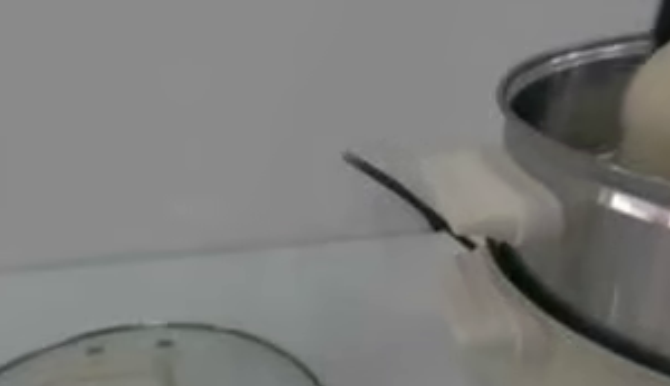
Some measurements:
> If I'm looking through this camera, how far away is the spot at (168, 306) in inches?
23.0
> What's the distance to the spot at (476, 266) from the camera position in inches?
14.4
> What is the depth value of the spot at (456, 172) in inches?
13.2
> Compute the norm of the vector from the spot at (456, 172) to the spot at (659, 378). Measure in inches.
4.7
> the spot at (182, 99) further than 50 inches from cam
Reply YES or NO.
NO
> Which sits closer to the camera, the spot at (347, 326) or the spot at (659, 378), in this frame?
spot at (659, 378)
